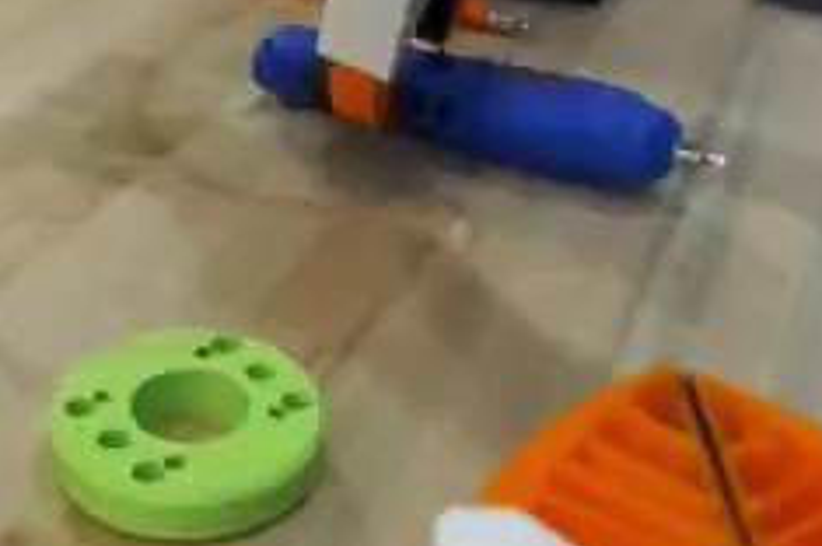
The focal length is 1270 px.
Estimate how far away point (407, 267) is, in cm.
52.5
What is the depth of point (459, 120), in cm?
58.6
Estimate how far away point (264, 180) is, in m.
0.572
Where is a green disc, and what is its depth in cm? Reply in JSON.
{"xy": [190, 407], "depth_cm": 42.6}
